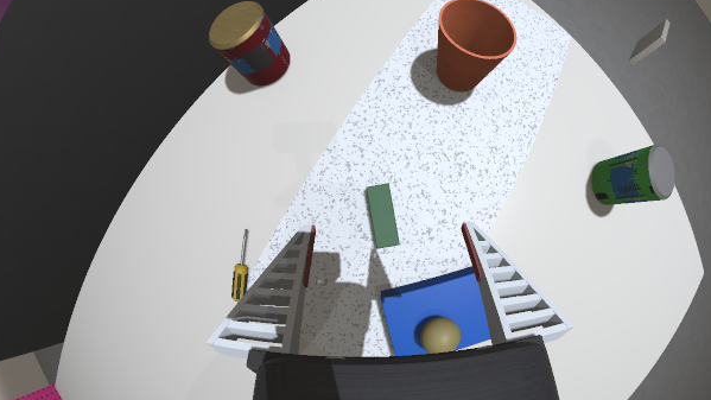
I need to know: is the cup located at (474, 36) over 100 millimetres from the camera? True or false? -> True.
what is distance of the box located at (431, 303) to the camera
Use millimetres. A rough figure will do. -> ~278 millimetres.
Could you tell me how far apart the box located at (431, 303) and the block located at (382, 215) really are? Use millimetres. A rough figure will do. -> ~113 millimetres.
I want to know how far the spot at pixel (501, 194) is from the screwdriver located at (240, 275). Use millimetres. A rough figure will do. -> ~345 millimetres.
